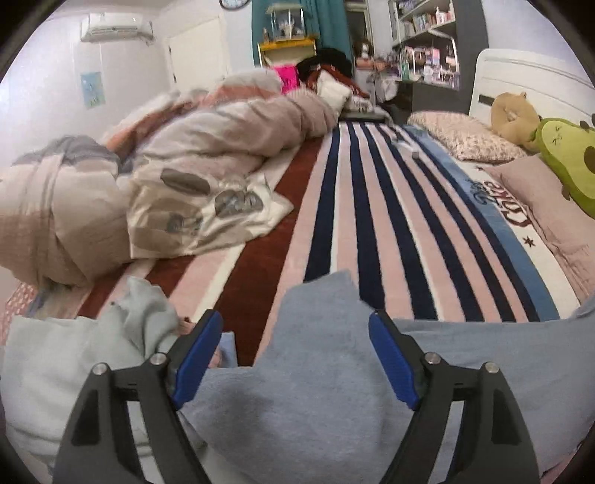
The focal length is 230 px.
**Question:** I'd like the distance from the camera to the spot at pixel (364,166).
**Answer:** 587 mm

**Question:** Am I right that the spot at pixel (482,251) is closer to the camera than the grey-blue pants at pixel (316,391), or not? (Y/N)
**Answer:** N

**Question:** Is the spot at pixel (332,280) nearer to the camera than the striped blanket at pixel (391,223), or the other way round?
**Answer:** the spot at pixel (332,280)

**Question:** What's the distance from my viewpoint to the bunched duvet at pixel (167,179)?
**Answer:** 323 mm

**Question:** Is it the spot at pixel (263,112) or the spot at pixel (163,187) that's closer to the camera?
**Answer:** the spot at pixel (163,187)

